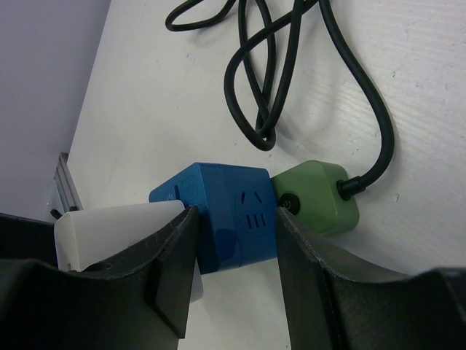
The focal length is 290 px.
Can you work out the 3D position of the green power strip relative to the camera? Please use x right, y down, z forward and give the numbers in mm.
43, 7, 180
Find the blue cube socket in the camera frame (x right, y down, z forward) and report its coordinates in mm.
-3, 10, 162
